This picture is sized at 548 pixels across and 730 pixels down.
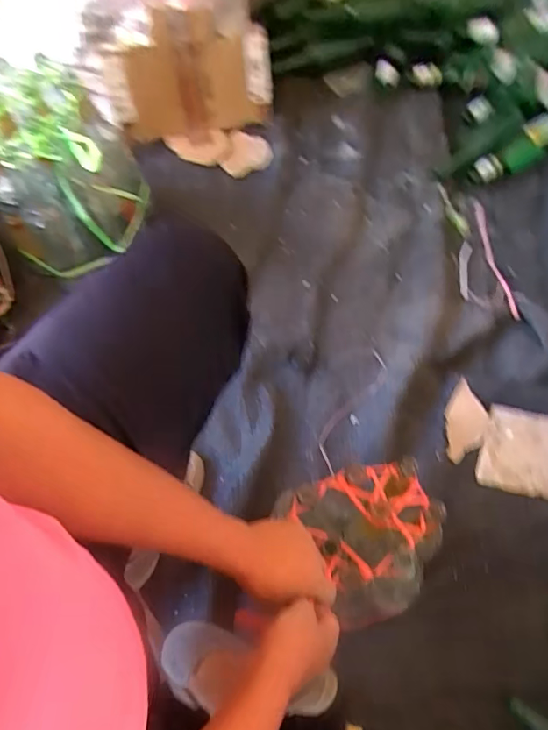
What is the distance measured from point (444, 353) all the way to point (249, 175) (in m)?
0.566

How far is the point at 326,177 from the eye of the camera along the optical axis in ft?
3.777

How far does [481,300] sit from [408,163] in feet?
1.218

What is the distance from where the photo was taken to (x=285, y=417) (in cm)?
88.5

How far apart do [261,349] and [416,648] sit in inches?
22.91

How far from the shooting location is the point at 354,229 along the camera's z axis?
111.9 centimetres

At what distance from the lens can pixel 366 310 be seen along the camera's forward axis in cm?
99.0

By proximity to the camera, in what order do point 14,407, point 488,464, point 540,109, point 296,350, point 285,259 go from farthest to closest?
point 540,109, point 285,259, point 296,350, point 488,464, point 14,407

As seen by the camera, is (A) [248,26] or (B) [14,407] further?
(A) [248,26]

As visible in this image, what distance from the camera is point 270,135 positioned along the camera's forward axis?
48.96 inches

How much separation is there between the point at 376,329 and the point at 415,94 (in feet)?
2.040

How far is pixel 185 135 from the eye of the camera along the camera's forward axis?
1.223 m

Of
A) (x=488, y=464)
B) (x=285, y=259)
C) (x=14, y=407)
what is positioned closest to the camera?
(x=14, y=407)

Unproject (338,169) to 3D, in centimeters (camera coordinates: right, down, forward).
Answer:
(14.4, -37.6, 116.0)

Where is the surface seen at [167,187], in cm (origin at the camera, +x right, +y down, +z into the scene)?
(-21.6, -34.4, 120.3)

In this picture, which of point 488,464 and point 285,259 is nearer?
point 488,464

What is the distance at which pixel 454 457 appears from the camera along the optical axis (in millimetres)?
842

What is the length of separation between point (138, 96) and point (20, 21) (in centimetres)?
28.3

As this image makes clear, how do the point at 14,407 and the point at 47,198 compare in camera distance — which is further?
the point at 47,198

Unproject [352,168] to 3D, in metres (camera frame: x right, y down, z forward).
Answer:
(0.181, -0.390, 1.196)

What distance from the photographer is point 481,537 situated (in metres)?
0.762

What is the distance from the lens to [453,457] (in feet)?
2.757

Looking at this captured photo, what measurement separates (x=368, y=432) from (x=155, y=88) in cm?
80.2
